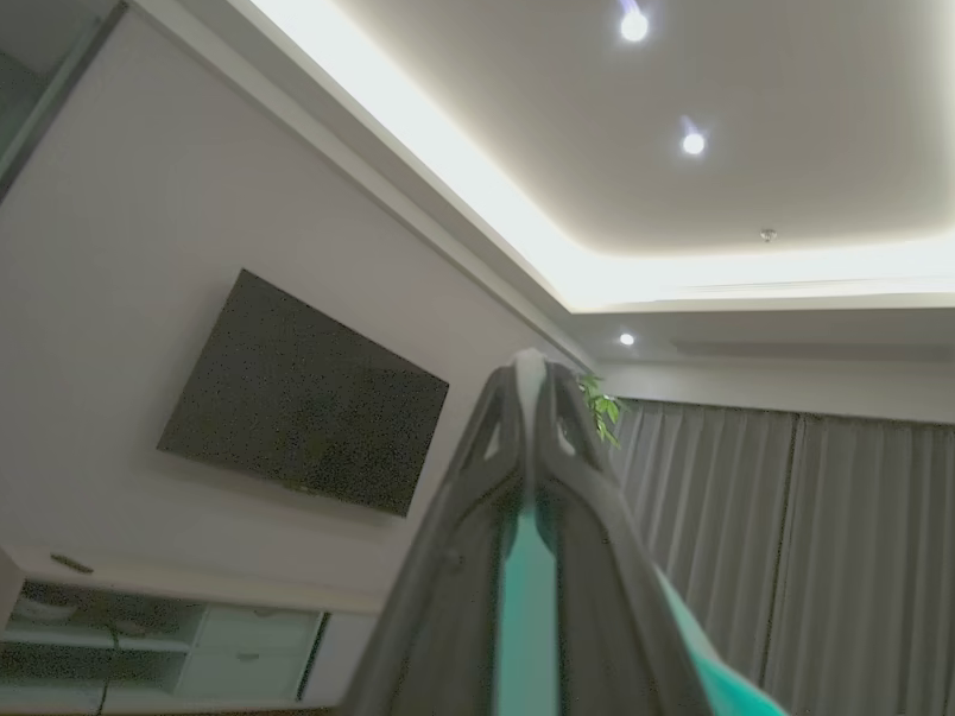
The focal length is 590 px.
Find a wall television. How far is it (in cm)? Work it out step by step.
Location: (298, 394)
Edge pixels: (279, 483), (351, 329)
Apparent size = sqrt((351 - 279)**2 + (483 - 329)**2) = 170 px
Physical size ~ 67.9 cm
Depth = focal length * physical size / apparent size = 590 * 67.9 / 170 = 235.7 cm
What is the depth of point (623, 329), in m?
3.72
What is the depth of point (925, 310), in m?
2.62
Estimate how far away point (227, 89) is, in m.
2.20
